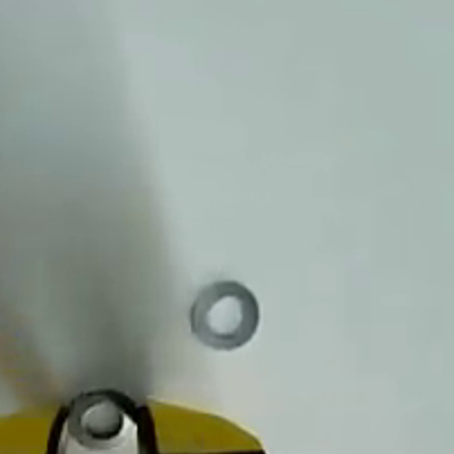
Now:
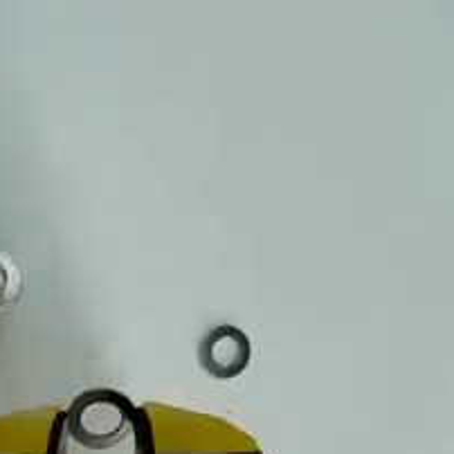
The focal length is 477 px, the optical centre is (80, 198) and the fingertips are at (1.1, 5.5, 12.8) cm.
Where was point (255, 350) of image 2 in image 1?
[263, 313]
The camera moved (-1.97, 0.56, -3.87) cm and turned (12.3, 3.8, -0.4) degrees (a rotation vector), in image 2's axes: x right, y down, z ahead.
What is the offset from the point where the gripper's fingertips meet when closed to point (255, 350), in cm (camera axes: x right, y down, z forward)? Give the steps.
Same point in image 1: (263, 313)
Lens distortion: large, but it mostly cancels out here
With the camera's turn undone = (263, 313) rotated by (-12.3, -3.8, 0.4) degrees = (239, 426)
Disparity in y = 426 − 350 = 76 px
Pixels from centre = 426 − 198 = 228 px
Depth = (focal length × move down − pixels from centre × move ahead) ÷ disparity = (477 × 0.56 − 228 × (-3.87)) ÷ 76 = (267.12 − (-882.36)) ÷ 76 = 1149.48 ÷ 76 = 15.1 cm
Right of the camera ≈ 6.0 cm
Down from the camera ≈ 5.2 cm
From the fingertips = (right, down, depth) − fingertips = (6.0, 5.2, 15.1) − (1.1, 5.5, 12.8) = (4.9, -0.3, 2.3) cm
Is that point where the fingertips would close? no
